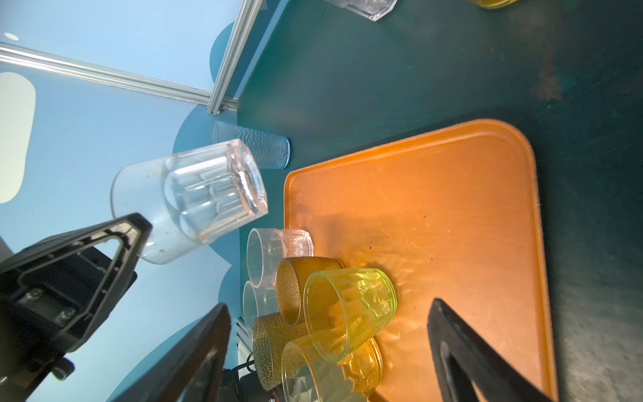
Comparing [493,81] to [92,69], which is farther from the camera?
[92,69]

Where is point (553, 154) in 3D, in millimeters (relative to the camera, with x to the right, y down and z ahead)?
(152, -18, 149)

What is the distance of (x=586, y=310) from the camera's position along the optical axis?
5.31 inches

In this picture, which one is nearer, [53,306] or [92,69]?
[53,306]

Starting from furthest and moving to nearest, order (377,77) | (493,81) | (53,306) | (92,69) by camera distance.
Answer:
(92,69)
(377,77)
(493,81)
(53,306)

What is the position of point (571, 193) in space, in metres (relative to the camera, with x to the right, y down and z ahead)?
(0.156, 0.006, 0.141)

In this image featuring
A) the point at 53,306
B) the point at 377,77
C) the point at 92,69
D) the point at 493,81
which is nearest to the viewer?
the point at 53,306

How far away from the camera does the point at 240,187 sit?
0.191 m

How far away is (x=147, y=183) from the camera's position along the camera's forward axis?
0.531 ft

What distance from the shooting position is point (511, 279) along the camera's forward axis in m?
0.162

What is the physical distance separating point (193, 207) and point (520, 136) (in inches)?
9.35

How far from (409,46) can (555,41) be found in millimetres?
123

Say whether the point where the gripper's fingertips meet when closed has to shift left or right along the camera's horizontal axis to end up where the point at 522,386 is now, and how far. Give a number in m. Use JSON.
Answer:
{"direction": "right", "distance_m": 0.051}

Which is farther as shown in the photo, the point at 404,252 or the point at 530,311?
the point at 404,252

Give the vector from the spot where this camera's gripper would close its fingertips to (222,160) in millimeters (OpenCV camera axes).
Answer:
(-82, -69, 93)

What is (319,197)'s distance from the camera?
0.368 metres

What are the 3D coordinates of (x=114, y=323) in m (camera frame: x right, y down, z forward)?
(-0.569, 0.356, 0.616)

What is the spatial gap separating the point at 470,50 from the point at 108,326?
0.942 meters

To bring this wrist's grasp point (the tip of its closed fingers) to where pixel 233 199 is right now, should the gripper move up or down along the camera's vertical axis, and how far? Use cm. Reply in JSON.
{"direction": "up", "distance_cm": 3.9}

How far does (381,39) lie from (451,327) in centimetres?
29.0

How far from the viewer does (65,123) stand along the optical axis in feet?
2.035

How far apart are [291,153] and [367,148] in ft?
0.713

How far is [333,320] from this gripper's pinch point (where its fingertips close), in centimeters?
18.7

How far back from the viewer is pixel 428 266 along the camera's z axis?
0.213m

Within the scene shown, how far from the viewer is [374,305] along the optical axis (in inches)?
8.60

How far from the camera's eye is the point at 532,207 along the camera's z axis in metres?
0.153

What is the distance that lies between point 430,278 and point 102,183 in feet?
2.789
